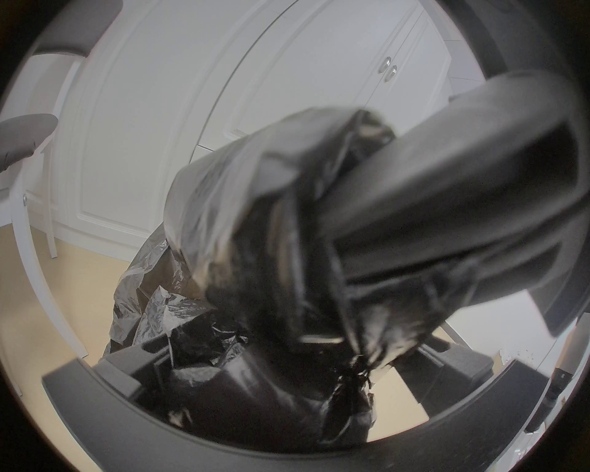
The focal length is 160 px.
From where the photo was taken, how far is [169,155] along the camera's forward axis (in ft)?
1.03

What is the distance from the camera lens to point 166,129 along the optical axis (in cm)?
27.5

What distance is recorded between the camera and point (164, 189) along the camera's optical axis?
13.79 inches

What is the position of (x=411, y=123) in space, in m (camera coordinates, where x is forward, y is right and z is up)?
(0.545, 0.555, 0.539)

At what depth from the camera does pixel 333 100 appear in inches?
15.64

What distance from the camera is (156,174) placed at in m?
0.32

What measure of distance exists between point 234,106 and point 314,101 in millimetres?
230

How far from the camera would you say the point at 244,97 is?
0.31 metres

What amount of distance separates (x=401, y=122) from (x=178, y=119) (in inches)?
32.68

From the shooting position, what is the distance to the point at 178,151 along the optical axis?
32.0 centimetres

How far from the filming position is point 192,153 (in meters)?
0.34

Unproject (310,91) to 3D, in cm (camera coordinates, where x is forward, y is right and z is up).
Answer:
(35.9, 4.8, 42.2)

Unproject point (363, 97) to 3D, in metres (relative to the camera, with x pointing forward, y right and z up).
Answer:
(0.418, 0.245, 0.489)

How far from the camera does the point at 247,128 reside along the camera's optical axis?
0.36 m

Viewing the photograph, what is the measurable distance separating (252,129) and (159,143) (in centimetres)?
24.6
